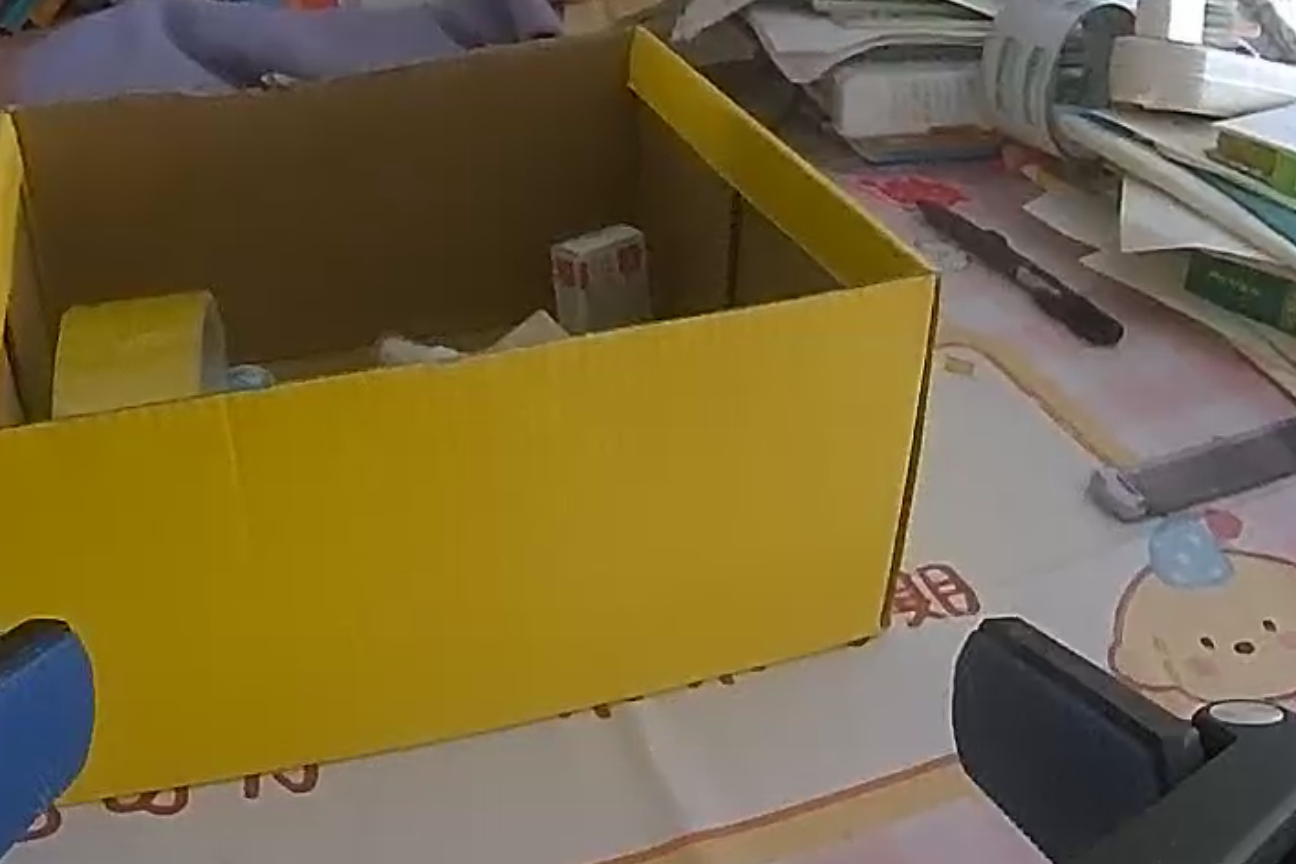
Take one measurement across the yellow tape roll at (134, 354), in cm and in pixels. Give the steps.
Physical size: about 5.1 cm
Edge pixels: (53, 366), (225, 339)
Size in pixels = sqrt((225 - 53)^2 + (366 - 339)^2) = 174 px
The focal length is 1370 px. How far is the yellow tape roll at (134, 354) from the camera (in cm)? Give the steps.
Distance from the camera = focal length * physical size / size in pixels = 1370 * 5.1 / 174 = 40.2 cm
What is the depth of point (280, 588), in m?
0.31
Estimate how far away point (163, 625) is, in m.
0.31
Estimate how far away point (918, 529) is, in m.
0.42
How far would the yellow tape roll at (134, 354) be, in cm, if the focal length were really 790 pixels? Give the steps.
Distance from the camera = focal length * physical size / size in pixels = 790 * 5.1 / 174 = 23.2 cm
